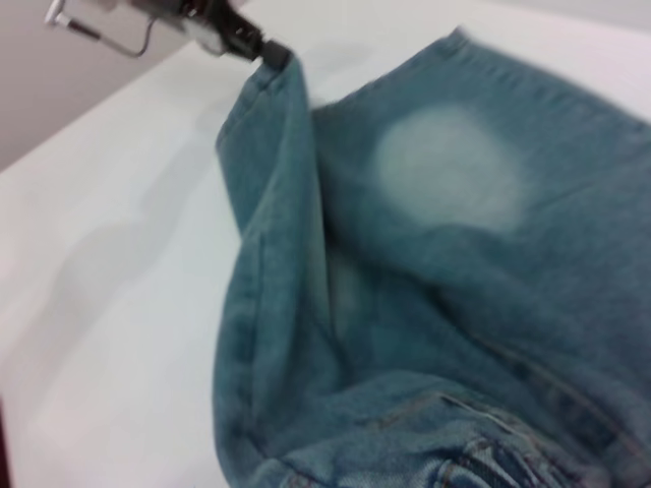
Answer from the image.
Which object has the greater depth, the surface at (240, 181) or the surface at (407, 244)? the surface at (240, 181)
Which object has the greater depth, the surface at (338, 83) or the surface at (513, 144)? the surface at (338, 83)
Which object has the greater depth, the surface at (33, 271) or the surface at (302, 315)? the surface at (33, 271)
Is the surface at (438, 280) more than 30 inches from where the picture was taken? no
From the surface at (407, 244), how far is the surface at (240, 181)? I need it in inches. 7.7 inches
